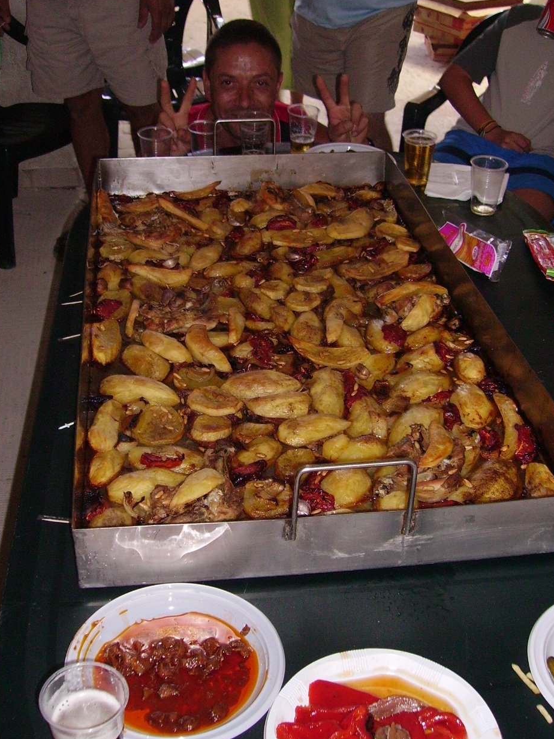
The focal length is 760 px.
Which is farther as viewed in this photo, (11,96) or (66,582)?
(11,96)

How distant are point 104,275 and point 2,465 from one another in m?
1.22

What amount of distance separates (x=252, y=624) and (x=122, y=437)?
64 centimetres

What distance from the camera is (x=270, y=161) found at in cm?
289

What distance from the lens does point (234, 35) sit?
3265 mm

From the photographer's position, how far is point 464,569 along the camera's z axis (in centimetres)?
147

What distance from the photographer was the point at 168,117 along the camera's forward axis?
3260 mm

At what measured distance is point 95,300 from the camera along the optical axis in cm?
228

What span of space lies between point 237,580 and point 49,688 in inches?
16.2

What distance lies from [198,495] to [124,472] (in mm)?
231

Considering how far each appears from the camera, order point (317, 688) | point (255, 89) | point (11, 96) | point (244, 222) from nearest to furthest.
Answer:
point (317, 688), point (244, 222), point (255, 89), point (11, 96)

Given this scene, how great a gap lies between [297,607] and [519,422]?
73 centimetres

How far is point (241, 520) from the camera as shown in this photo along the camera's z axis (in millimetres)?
1335

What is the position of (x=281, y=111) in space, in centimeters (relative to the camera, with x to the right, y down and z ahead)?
(2, -122, 362)

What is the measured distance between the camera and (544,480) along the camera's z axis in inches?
63.0

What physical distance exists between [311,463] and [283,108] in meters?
2.55

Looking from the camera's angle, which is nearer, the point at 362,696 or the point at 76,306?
the point at 362,696

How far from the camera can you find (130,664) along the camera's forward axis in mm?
1278

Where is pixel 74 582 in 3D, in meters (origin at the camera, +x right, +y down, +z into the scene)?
(-0.38, 0.40, 1.43)

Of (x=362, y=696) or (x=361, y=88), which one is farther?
(x=361, y=88)

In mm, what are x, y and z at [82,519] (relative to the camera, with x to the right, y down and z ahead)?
(-392, 302, 1531)

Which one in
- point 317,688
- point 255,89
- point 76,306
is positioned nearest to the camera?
point 317,688

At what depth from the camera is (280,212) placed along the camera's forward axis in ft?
8.95
